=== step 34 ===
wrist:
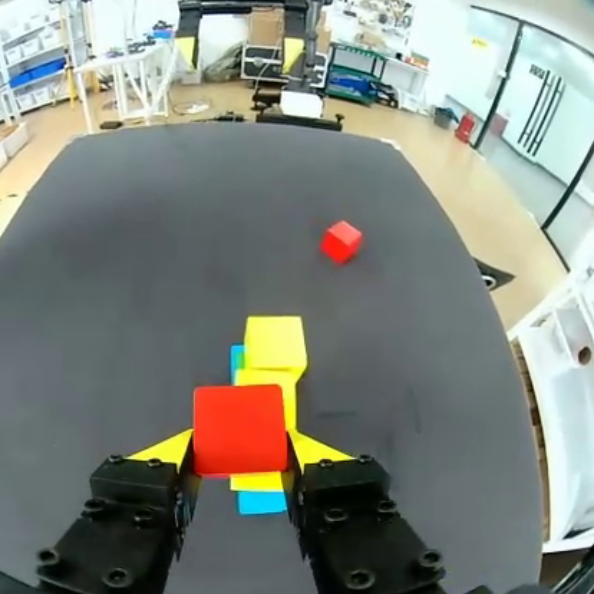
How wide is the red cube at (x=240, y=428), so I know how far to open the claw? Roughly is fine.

3 cm

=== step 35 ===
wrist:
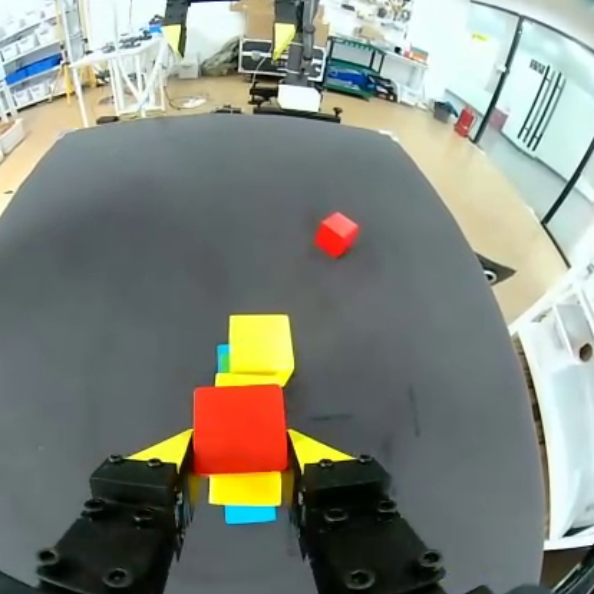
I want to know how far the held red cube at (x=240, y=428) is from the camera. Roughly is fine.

10 cm

